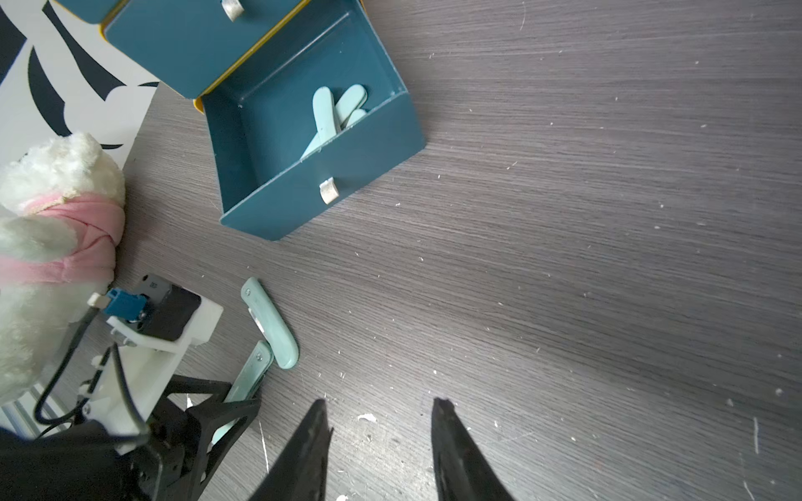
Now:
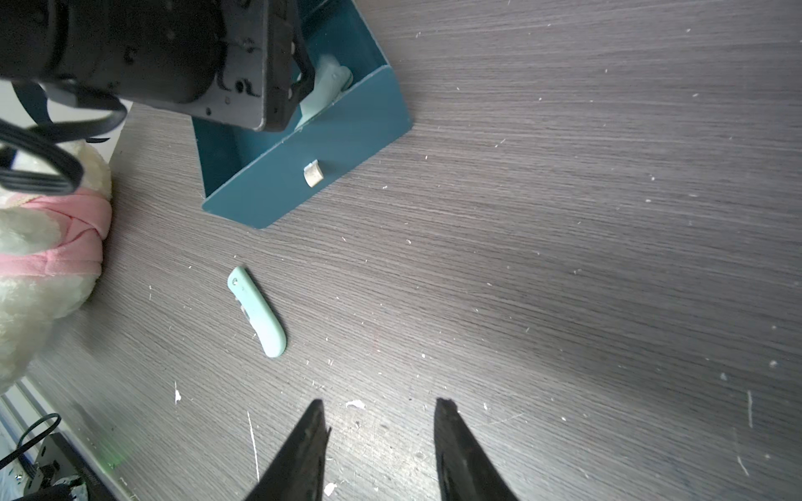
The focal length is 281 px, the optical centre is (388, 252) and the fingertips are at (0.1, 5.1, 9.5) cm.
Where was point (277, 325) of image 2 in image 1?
[289, 336]
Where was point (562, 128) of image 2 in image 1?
[573, 153]
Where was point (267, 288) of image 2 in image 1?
[280, 299]
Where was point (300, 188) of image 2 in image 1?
[316, 204]
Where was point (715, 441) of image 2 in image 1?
[722, 466]
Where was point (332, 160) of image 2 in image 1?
[347, 177]
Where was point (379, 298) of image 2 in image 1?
[391, 314]
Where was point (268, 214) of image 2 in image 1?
[283, 227]
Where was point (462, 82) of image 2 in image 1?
[475, 104]
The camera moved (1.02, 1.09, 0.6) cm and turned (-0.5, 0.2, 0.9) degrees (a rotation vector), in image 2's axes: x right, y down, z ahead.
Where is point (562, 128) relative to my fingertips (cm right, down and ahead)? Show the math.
Same point in image 1: (573, 153)
Lens distortion: small, but non-square pixels can throw off triangulation
Depth ≈ 20.5 cm
Right of the camera ≈ 12.8 cm
Down from the camera ≈ -8.5 cm
From the fingertips = (right, down, depth) - fingertips = (12.8, -8.5, 20.5) - (0.1, 5.1, 9.5) = (12.7, -13.6, 11.0) cm
Between the fingers? no
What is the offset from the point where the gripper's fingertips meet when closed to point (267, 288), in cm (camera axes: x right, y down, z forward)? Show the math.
Same point in image 1: (280, 299)
Lens distortion: small
With the camera's turn undone = (280, 299) rotated by (0.5, -0.2, -0.9) degrees = (280, 298)
Disparity in x = 280 - 267 = 13 px
Pixels from centre = 280 - 388 = -108 px
Depth = (focal length · move right - pixels from centre · move ahead) / disparity = (281 · 1.02 - (-108) · 0.6) / 13 = (286.62 - (-64.8)) / 13 = 351.42 / 13 = 27.0 cm
Right of the camera ≈ -11.7 cm
Down from the camera ≈ 3.2 cm
From the fingertips = (right, down, depth) - fingertips = (-11.7, 3.2, 27.0) - (0.1, 5.1, 9.5) = (-11.8, -1.9, 17.5) cm
Between the fingers? no
